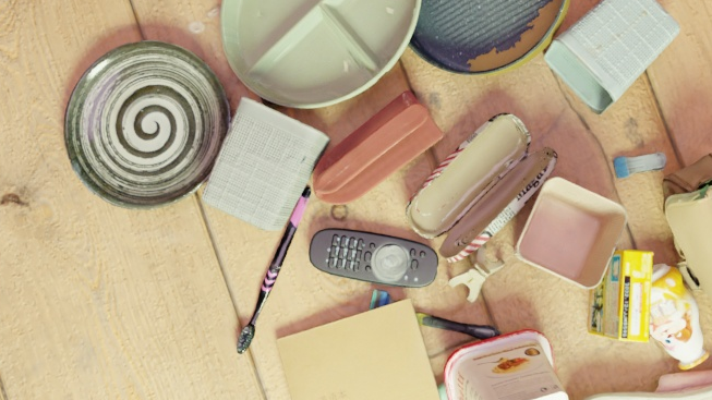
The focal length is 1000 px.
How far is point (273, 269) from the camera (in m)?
1.045
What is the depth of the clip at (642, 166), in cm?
108.7
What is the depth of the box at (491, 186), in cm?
103.9
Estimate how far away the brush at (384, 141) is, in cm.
104.2
